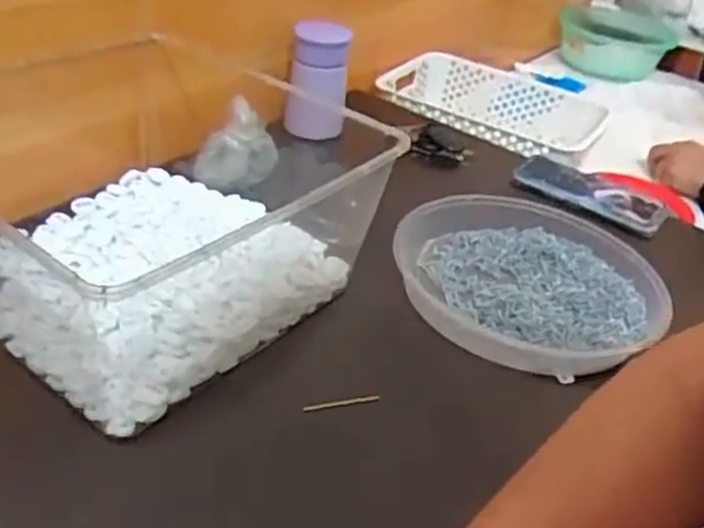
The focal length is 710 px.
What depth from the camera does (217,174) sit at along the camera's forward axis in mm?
697

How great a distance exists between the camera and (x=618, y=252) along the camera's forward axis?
0.685 meters

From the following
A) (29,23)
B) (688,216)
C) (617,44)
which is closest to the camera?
(29,23)

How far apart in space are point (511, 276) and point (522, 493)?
1.276 feet

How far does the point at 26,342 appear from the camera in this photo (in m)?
0.494

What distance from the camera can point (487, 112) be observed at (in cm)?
114.8

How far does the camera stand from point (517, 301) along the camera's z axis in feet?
2.054

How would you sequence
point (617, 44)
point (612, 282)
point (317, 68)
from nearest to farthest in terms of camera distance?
point (612, 282)
point (317, 68)
point (617, 44)

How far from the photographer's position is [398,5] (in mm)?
1141

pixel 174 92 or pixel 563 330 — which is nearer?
pixel 563 330

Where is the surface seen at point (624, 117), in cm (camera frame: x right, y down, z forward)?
(46.6, -25.1, 124.5)

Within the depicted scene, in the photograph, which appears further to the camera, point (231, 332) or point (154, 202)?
point (154, 202)

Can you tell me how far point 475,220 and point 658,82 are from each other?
1.018 meters

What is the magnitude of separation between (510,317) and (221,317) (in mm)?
251

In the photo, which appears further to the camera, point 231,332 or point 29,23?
point 29,23

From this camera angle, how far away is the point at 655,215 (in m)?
0.780

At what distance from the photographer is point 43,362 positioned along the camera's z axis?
0.482 metres

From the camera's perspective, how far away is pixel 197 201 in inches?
25.72

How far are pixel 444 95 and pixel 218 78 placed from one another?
50.6 centimetres

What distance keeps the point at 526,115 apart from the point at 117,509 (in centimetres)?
89.7

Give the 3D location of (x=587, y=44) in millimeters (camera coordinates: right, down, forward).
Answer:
(467, -436, 1438)

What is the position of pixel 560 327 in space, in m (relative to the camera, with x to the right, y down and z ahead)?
(0.174, 0.053, 0.603)

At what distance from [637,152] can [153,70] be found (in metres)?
0.810
